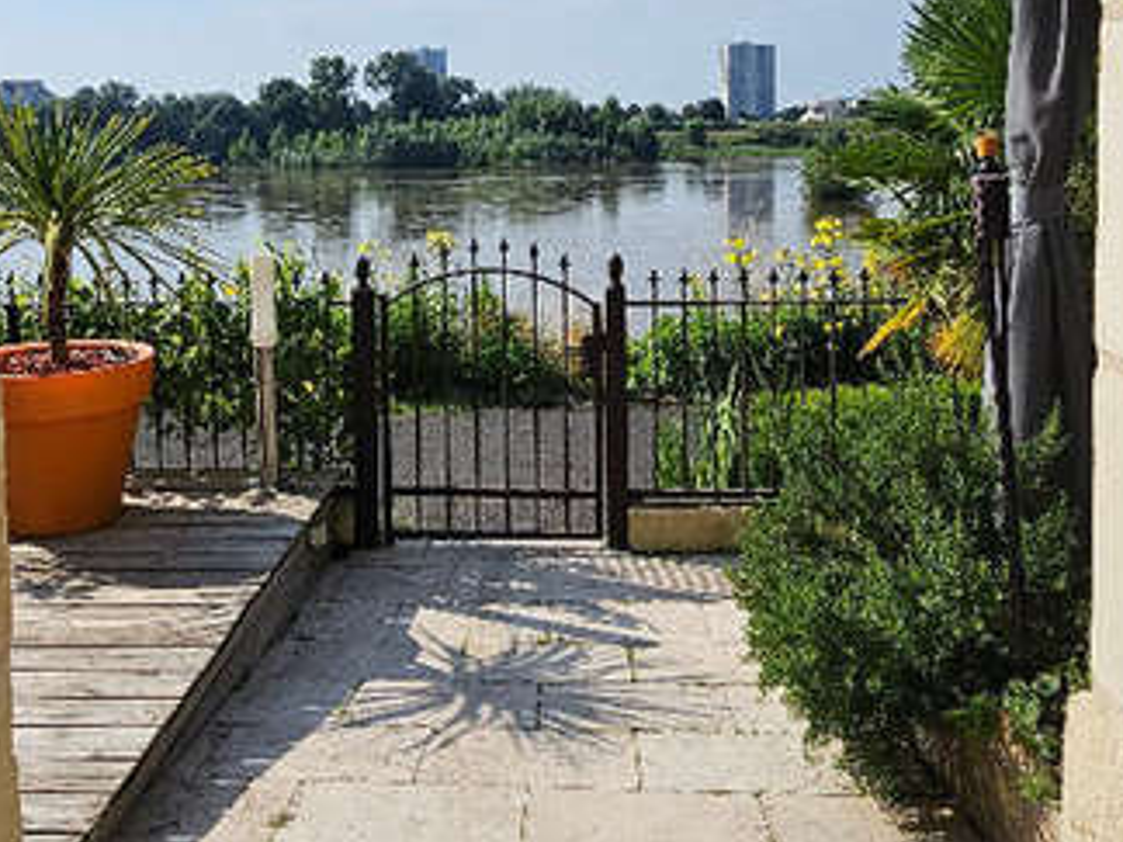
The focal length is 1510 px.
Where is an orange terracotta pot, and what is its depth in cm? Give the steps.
Pixel: (71, 434)
Opposite edges: (39, 535), (105, 337)
Apparent size = sqrt((105 - 39)**2 + (535 - 337)**2) = 209 px
Real size ~ 51.9 cm
Depth = focal length * real size / apparent size = 1510 * 51.9 / 209 = 375.0 cm
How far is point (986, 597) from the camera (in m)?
2.54
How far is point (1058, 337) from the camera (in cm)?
281.6
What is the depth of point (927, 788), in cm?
264.6
